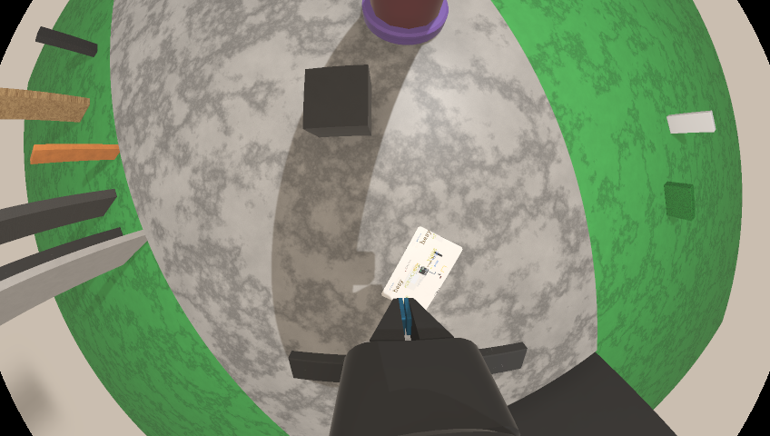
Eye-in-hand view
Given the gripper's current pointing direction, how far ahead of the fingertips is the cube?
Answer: 0.065 meters
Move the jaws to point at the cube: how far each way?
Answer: left: 0.047 meters, up: 0.134 meters
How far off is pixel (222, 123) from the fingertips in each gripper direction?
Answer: left: 0.193 meters, up: 0.139 meters, forward: 0.118 meters
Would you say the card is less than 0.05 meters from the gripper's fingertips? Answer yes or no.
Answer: no
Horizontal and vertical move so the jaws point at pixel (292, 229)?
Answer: left: 0.107 meters, up: 0.020 meters
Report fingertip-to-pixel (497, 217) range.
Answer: 0.163 meters
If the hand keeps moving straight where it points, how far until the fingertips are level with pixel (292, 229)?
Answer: 0.118 meters
